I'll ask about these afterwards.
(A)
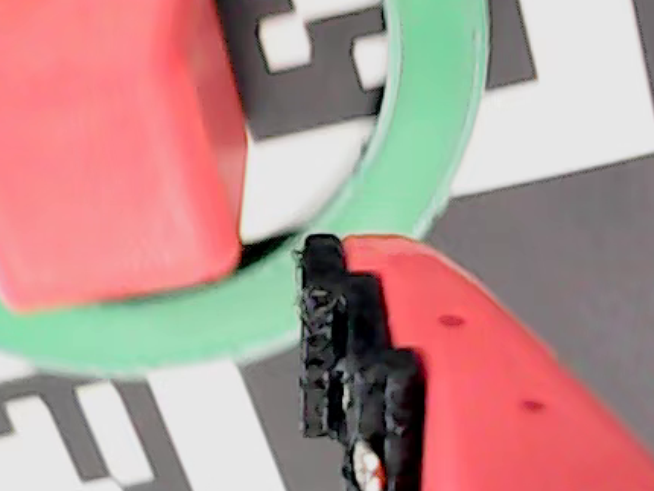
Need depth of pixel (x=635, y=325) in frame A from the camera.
22.4 cm
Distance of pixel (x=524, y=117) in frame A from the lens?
20.4 cm
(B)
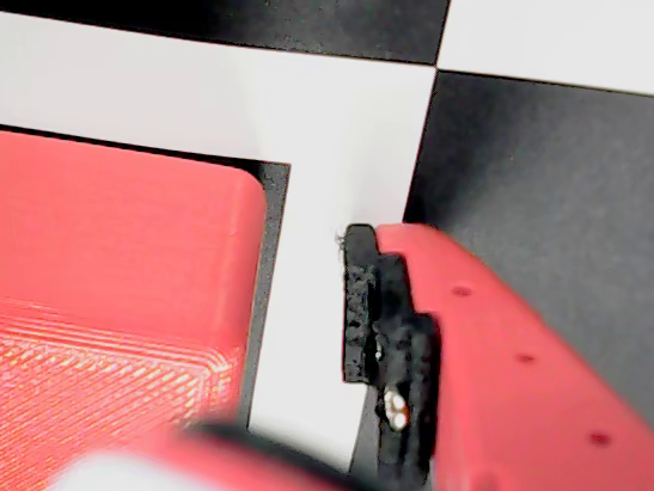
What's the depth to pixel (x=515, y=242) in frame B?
8.0 cm
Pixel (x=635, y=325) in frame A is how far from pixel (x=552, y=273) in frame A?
2.4 cm
